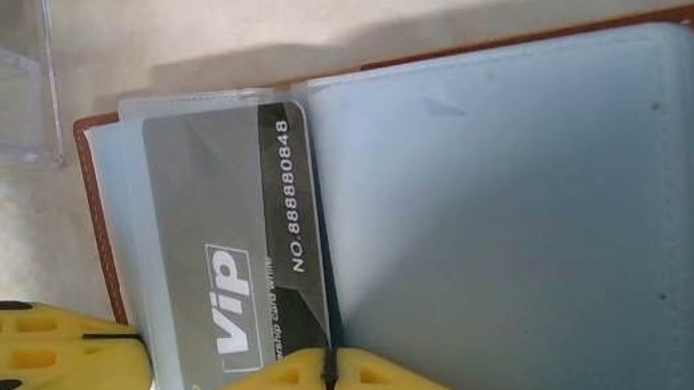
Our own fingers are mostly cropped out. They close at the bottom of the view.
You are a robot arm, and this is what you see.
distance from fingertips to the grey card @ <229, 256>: 3.2 cm
